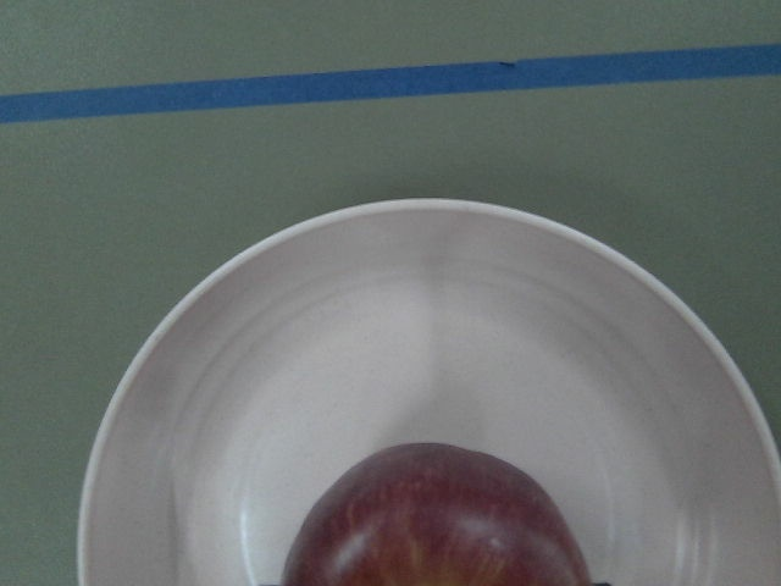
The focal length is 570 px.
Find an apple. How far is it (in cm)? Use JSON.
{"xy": [421, 513], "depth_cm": 13.2}
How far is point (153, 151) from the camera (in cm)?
19.6
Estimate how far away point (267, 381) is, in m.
0.183
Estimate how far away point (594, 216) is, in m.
0.184
